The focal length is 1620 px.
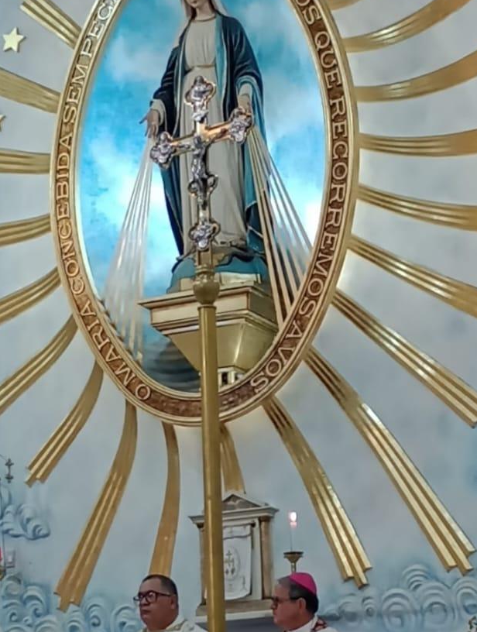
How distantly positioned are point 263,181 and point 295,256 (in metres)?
0.48

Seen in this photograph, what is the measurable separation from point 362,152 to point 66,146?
6.01ft

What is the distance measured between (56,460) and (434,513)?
2269mm

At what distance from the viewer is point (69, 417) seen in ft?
29.6

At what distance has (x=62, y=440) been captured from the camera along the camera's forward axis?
9002 mm

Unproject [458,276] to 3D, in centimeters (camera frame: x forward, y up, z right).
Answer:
(810, 20, 109)

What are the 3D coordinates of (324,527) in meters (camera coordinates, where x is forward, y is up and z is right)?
(8.14, -1.06, 0.43)

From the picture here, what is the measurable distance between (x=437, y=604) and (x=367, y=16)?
3082mm

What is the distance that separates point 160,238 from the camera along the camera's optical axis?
9.01 meters

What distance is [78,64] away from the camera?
9.36 m

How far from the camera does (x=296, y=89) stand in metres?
8.73

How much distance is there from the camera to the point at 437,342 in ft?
26.5

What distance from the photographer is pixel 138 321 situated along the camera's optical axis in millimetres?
8882

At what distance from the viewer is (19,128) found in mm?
9584

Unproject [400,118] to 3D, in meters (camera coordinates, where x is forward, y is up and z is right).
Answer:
(8.41, 1.02, 0.84)

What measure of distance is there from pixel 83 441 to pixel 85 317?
2.26 feet

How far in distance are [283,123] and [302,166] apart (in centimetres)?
28

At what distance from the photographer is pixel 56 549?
29.1 feet
